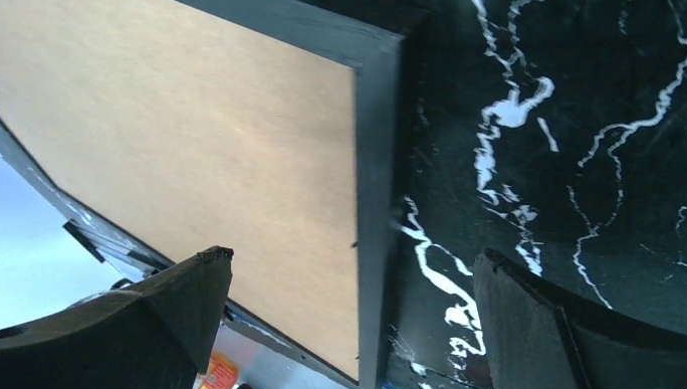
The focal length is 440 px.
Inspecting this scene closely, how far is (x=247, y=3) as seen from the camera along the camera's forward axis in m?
0.14

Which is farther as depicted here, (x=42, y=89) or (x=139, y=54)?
(x=42, y=89)

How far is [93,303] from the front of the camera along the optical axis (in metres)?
0.10

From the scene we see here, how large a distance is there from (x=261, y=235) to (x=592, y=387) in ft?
0.71

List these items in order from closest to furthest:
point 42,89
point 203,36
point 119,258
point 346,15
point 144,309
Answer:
point 144,309 < point 346,15 < point 203,36 < point 42,89 < point 119,258

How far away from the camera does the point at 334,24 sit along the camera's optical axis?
0.395 feet

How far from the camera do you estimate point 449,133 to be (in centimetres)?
13.9

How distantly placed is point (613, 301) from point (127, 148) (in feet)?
0.94

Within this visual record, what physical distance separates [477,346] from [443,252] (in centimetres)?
7.4

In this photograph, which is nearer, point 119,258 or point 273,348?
point 273,348

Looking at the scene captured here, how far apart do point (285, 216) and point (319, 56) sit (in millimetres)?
109

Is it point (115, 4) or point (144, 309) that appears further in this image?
point (115, 4)

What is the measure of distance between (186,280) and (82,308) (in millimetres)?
26

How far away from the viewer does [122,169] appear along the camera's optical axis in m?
0.33

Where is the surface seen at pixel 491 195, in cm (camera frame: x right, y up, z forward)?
(5.1, 0.0, 14.6)

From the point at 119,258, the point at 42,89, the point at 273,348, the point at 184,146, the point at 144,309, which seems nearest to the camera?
the point at 144,309

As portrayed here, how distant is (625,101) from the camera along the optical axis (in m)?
0.10

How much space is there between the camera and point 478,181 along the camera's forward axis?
0.477 ft

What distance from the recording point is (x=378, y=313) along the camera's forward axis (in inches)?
9.53

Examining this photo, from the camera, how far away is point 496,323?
119mm

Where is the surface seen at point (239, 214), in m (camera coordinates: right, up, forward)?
(-0.061, -0.012, 0.262)

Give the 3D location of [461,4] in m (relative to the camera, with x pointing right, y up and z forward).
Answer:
(0.030, 0.048, 0.108)

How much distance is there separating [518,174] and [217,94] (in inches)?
4.91
